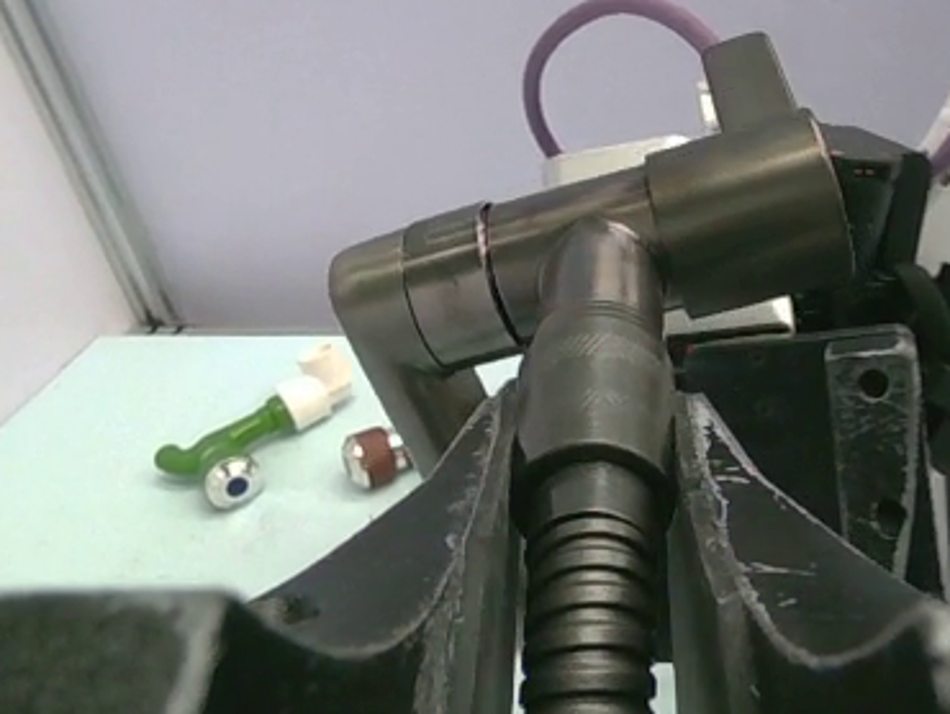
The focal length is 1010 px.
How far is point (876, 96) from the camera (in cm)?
73.4
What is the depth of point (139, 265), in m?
0.974
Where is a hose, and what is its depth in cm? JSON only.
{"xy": [584, 679], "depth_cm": 11.0}
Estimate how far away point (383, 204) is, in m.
0.882
